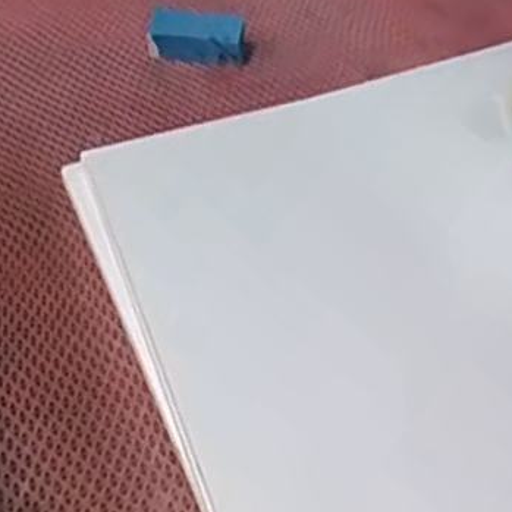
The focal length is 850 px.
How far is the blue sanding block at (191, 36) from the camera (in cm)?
55.4
